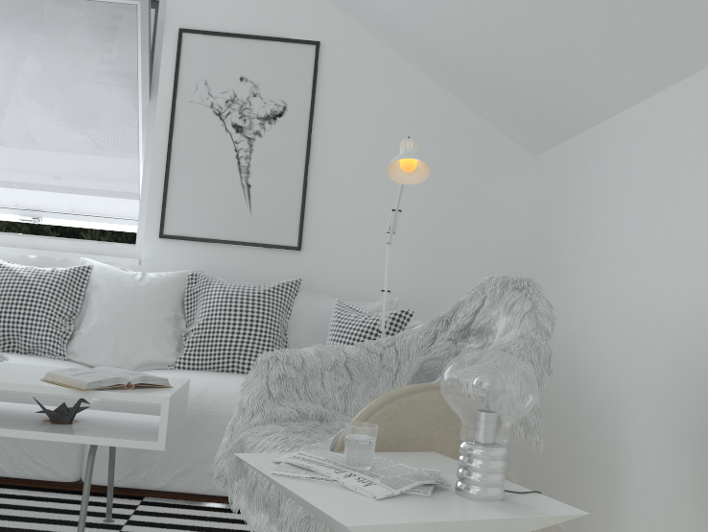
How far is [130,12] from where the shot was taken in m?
4.21

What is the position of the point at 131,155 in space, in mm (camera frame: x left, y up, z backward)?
(1212, 605, -4589)

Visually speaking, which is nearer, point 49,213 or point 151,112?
point 151,112

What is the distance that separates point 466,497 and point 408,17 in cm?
266

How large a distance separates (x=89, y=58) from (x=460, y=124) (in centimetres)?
194

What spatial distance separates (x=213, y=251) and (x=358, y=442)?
2.73 meters

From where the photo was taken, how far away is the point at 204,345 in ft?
12.0

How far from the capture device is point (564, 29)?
2907mm

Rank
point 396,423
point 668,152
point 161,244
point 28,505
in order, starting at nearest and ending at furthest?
point 396,423
point 668,152
point 28,505
point 161,244

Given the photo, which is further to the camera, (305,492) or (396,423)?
(396,423)

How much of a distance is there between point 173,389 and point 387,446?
91 cm

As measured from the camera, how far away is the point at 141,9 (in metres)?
4.18

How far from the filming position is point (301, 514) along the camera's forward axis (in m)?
2.01

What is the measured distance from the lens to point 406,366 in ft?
8.72

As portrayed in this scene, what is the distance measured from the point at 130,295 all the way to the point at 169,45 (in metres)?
1.36

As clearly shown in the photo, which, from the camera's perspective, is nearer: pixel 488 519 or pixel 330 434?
pixel 488 519

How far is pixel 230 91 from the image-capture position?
14.1ft

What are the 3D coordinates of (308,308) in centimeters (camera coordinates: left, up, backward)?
(21, -19, -385)

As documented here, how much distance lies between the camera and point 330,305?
3853 millimetres

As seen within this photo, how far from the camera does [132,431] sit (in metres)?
2.63

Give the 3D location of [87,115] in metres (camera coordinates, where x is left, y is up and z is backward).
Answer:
(1.42, 0.80, -4.48)

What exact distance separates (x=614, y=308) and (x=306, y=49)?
2.11m

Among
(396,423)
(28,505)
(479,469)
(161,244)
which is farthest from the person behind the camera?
(161,244)
